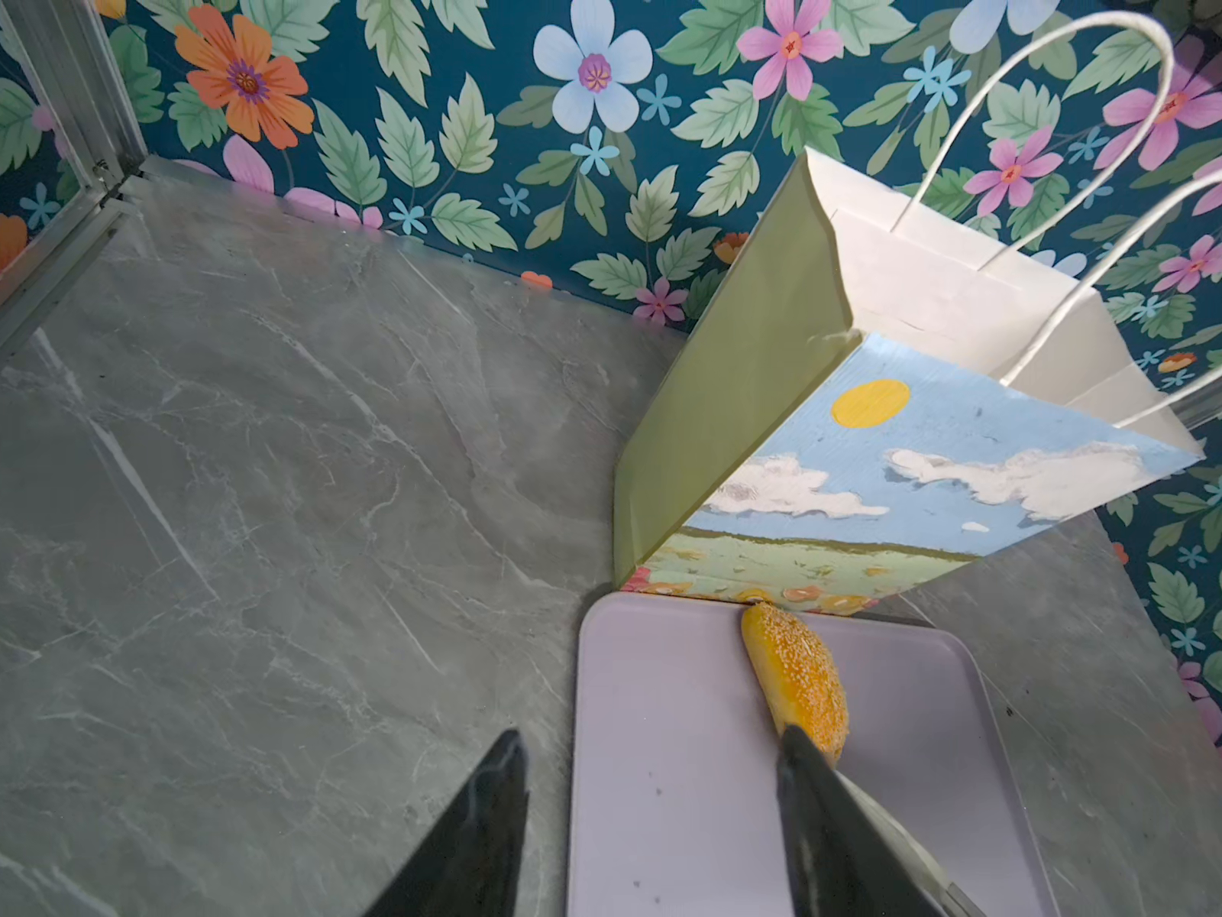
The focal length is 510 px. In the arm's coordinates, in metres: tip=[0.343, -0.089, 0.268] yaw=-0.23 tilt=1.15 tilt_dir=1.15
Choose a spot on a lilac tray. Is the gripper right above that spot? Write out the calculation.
Lilac tray: pixel (673, 826)
Going straight down, the gripper lands at: (470, 839)
Offset right in the picture ≈ 0.121 m
Offset up in the picture ≈ 0.007 m
Picture right, in the arm's axes = (cos(yaw), sin(yaw)) = (cos(-0.23), sin(-0.23)) = (0.974, -0.228)
Picture up, in the arm's axes = (-sin(yaw), cos(yaw)) = (0.228, 0.974)
Move = offset right × picture right + offset up × picture up = 0.121 × (0.974, -0.228) + 0.007 × (0.228, 0.974) = (0.119, -0.021) m
New position = tip + move = (0.343, -0.089) + (0.119, -0.021) = (0.462, -0.110) m
Distance to move = √(0.119² + (-0.021)²) = 0.121 m
Lined up (within 0.02 m)? 0.121 ≥ 0.02, so no
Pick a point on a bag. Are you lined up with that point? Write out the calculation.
Bag: pixel (907, 403)
Going straight down, the gripper lands at: (470, 839)
Offset right in the picture ≈ 0.112 m
Offset up in the picture ≈ 0.124 m
Picture right, in the arm's axes = (cos(yaw), sin(yaw)) = (cos(-0.23), sin(-0.23)) = (0.974, -0.228)
Picture up, in the arm's axes = (-sin(yaw), cos(yaw)) = (0.228, 0.974)
Move = offset right × picture right + offset up × picture up = 0.112 × (0.974, -0.228) + 0.124 × (0.228, 0.974) = (0.137, 0.095) m
New position = tip + move = (0.343, -0.089) + (0.137, 0.095) = (0.480, 0.006) m
Distance to move = √(0.137² + 0.095²) = 0.167 m
Lined up (within 0.02 m)? 0.167 ≥ 0.02, so no
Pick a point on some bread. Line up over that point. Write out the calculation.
Bread: pixel (790, 657)
Going straight down, the gripper lands at: (470, 839)
Offset right in the picture ≈ 0.194 m
Offset up in the picture ≈ 0.099 m
Picture right, in the arm's axes = (cos(yaw), sin(yaw)) = (cos(-0.23), sin(-0.23)) = (0.974, -0.228)
Picture up, in the arm's axes = (-sin(yaw), cos(yaw)) = (0.228, 0.974)
Move = offset right × picture right + offset up × picture up = 0.194 × (0.974, -0.228) + 0.099 × (0.228, 0.974) = (0.212, 0.052) m
New position = tip + move = (0.343, -0.089) + (0.212, 0.052) = (0.555, -0.037) m
Distance to move = √(0.212² + 0.052²) = 0.218 m
Already lined up (within 0.02 m)? 0.218 ≥ 0.02, so no
